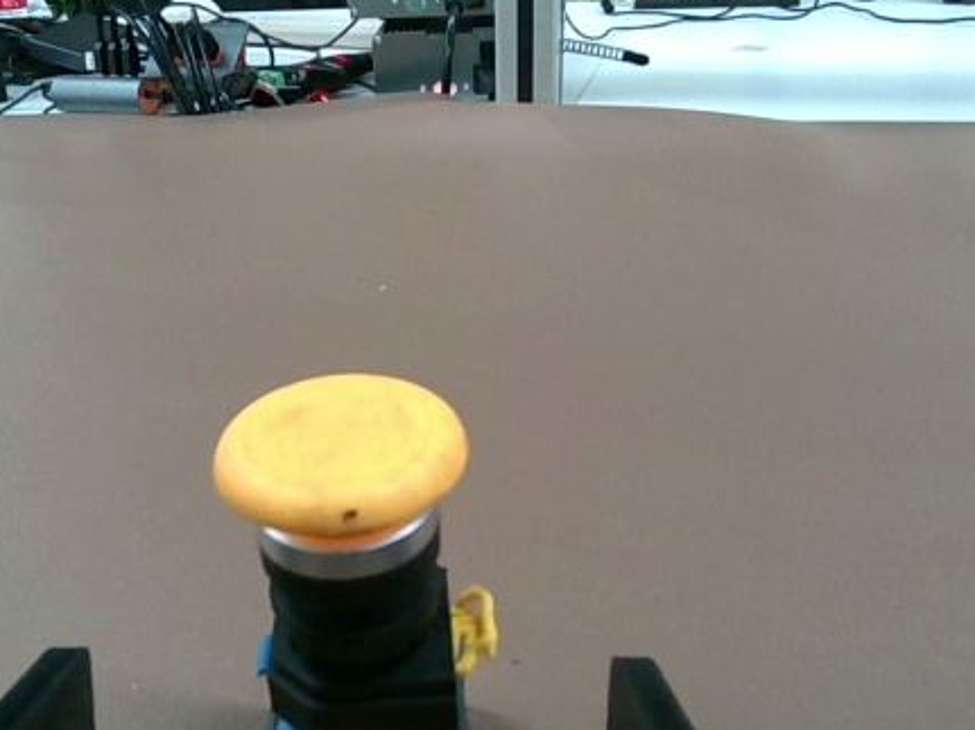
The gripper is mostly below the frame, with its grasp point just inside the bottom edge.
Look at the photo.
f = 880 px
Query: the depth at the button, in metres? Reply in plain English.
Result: Approximately 0.127 m.
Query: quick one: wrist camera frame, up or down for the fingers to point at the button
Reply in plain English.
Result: Up, in the image.
